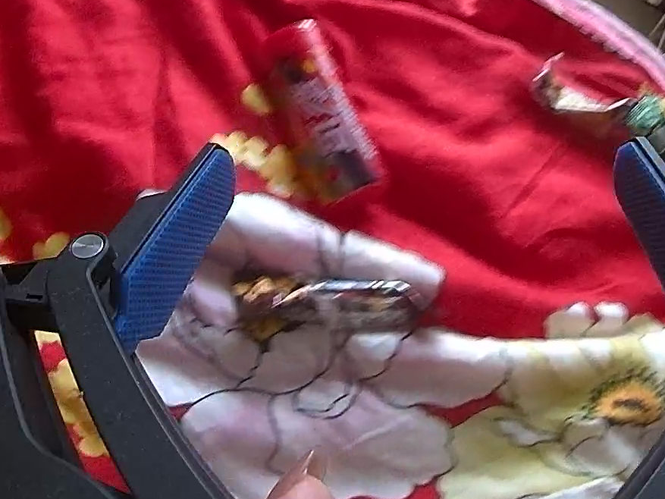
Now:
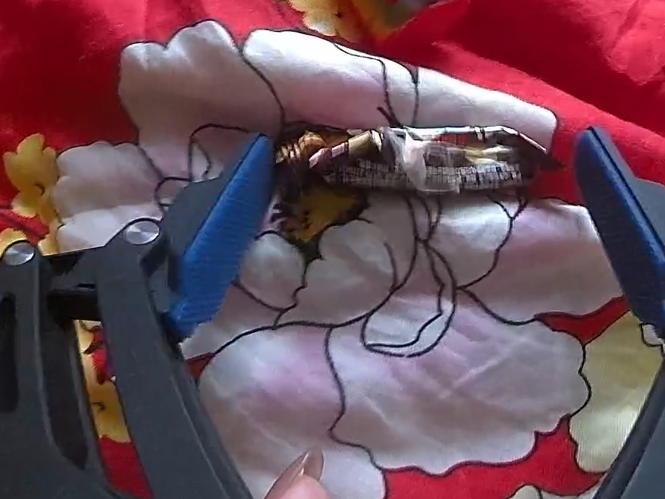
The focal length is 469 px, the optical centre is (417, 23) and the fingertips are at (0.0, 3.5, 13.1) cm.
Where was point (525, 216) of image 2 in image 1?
[410, 339]
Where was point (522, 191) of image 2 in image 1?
[409, 325]
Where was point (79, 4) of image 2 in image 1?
[99, 149]
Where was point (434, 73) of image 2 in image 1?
[357, 235]
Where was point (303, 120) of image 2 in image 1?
[261, 263]
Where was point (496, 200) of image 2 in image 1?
[389, 330]
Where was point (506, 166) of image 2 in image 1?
[396, 312]
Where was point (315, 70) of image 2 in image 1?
[272, 230]
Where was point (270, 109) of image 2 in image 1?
[238, 252]
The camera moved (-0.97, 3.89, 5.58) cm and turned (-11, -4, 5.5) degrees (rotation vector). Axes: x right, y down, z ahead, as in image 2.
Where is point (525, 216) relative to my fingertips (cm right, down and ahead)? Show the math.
In image 1: (410, 339)
Lens distortion: noticeable, but triangulation still works here
Corrected for the turn = (410, 339) rotated by (11, 4, -5.5) degrees = (465, 221)
Disparity in x = 465 - 525 = -60 px
Pixels from centre = 465 - 417 = 48 px
Depth = (focal length * move right - pixels from centre * move ahead) / disparity = (469 * (-0.97) - 48 * 5.58) / (-60) = (-454.93 - 267.84) / (-60) = -722.77 / (-60) = 12.0 cm
Right of the camera ≈ 3.0 cm
Down from the camera ≈ 5.4 cm
Offset = (right, down, depth) - fingertips = (3.0, 5.4, 12.0) - (0.0, 3.5, 13.1) = (3.0, 1.9, -1.1) cm
If I closed now, would that point be between the fingertips? maybe
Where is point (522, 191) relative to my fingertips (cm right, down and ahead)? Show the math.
In image 1: (409, 325)
Lens distortion: noticeable, but triangulation still works here
Corrected for the turn = (409, 325) rotated by (11, 4, -5.5) degrees = (463, 209)
Disparity in x = 463 - 522 = -59 px
Pixels from centre = 463 - 417 = 46 px
Depth = (focal length * move right - pixels from centre * move ahead) / disparity = (469 * (-0.97) - 46 * 5.58) / (-59) = (-454.93 - 256.68) / (-59) = -711.61 / (-59) = 12.1 cm
Right of the camera ≈ 2.9 cm
Down from the camera ≈ 4.6 cm
Offset = (right, down, depth) - fingertips = (2.9, 4.6, 12.1) - (0.0, 3.5, 13.1) = (2.9, 1.1, -1.0) cm
If I closed now, would that point be between the fingertips? maybe
